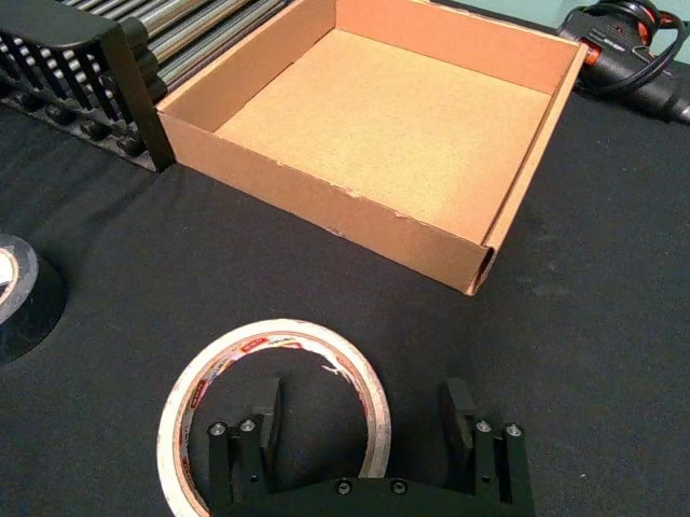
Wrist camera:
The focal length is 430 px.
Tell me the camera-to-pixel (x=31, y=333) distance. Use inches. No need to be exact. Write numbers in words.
Eight inches

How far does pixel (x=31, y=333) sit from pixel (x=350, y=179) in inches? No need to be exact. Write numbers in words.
Seven inches

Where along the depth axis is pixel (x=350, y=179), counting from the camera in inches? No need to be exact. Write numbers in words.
Ten inches

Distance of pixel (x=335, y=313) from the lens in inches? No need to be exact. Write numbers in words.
Eight inches

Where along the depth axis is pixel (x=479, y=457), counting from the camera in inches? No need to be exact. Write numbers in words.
Six inches

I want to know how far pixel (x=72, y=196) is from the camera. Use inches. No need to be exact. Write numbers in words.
Ten inches

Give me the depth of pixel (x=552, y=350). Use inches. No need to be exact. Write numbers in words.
Eight inches

